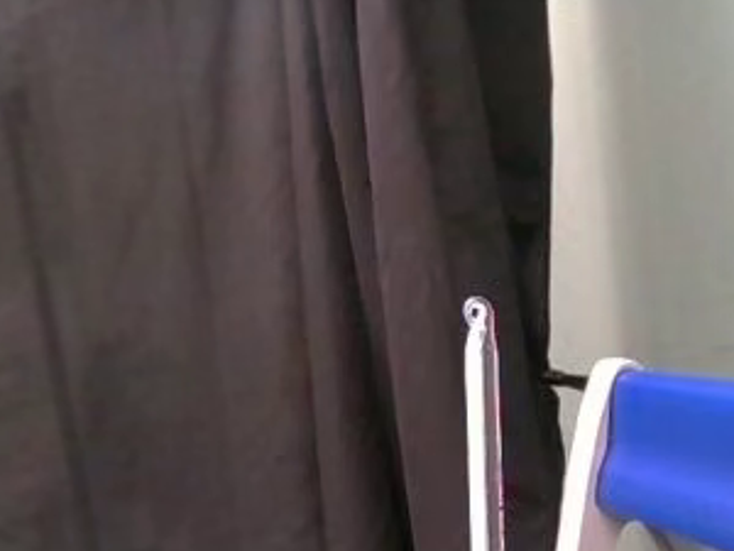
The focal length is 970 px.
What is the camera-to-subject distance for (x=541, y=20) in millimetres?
1146

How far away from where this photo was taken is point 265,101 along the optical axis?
1122 millimetres

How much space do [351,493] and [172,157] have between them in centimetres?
44.5

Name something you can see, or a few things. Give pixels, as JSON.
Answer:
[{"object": "thermometer", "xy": [488, 495]}]

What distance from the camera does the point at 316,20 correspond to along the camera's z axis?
98.6 cm

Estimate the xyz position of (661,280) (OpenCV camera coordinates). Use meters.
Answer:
(0.347, 0.006, 1.114)

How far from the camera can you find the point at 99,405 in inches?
44.79

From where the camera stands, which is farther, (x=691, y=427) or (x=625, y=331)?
(x=625, y=331)

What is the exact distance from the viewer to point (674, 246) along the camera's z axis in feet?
3.556

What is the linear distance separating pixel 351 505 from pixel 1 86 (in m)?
0.623

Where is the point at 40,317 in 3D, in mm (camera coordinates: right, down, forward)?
(-375, 49, 1136)

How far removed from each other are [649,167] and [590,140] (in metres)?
0.136

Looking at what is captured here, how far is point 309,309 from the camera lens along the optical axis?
3.385ft

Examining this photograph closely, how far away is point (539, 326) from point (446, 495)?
0.310 meters

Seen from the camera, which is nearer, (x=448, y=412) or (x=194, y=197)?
(x=448, y=412)

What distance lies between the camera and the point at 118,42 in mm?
1145

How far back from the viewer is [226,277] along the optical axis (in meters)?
1.143
